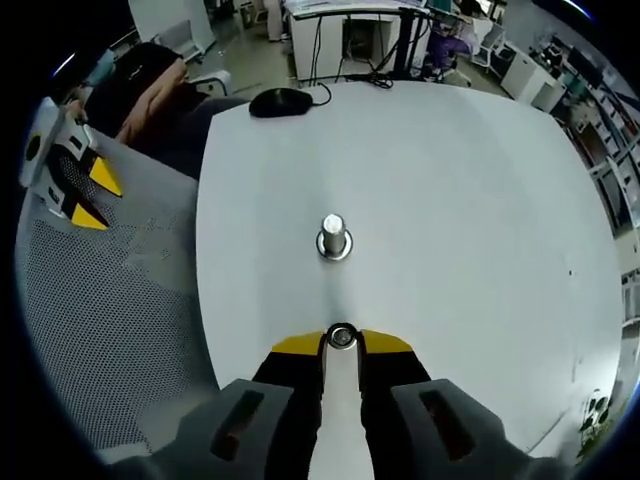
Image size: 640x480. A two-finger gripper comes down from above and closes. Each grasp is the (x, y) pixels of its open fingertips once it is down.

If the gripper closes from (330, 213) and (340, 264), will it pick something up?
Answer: Yes

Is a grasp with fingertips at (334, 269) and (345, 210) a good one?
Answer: Yes

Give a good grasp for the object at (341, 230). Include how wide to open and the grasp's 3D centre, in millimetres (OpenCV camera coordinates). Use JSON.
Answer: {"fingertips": [[312, 239], [356, 235]], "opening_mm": 40, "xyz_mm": [1, -3, 191]}

